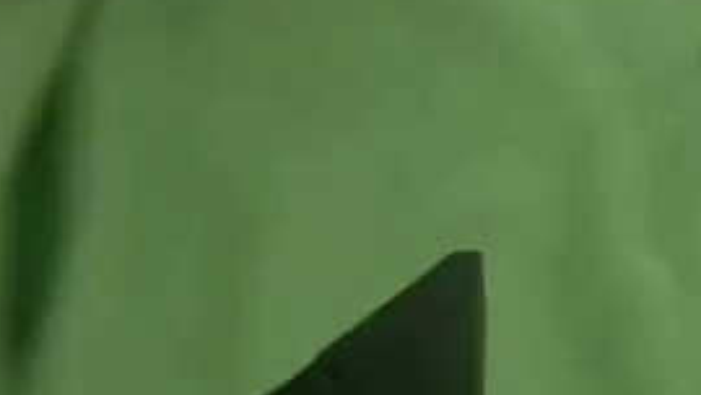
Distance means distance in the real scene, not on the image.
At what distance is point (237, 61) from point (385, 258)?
59mm

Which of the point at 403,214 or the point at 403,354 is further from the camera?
the point at 403,214

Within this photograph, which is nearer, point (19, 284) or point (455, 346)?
point (455, 346)

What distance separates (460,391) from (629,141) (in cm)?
12.1

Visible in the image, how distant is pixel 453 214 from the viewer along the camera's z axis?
7.62 inches

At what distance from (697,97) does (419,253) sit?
7.7cm

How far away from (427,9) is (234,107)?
2.01 inches

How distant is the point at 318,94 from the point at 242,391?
0.068 meters

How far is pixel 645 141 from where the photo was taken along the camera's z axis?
19.2 centimetres

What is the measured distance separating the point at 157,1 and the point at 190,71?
2.0 cm

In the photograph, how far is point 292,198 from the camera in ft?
0.649

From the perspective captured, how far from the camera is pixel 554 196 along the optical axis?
192mm

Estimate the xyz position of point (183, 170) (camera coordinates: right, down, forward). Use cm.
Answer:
(-3.6, -0.7, 20.2)

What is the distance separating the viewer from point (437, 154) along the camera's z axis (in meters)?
0.197

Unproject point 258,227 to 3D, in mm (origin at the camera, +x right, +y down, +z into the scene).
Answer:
(-19, 6, 197)

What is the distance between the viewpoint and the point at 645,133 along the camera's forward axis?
0.630 ft

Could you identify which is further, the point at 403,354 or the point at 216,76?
the point at 216,76

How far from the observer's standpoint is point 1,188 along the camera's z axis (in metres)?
0.205

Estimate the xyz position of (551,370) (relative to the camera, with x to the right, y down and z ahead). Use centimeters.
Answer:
(4.5, 3.8, 18.3)

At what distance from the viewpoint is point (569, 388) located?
18.2cm

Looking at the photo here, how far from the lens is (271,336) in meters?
0.191
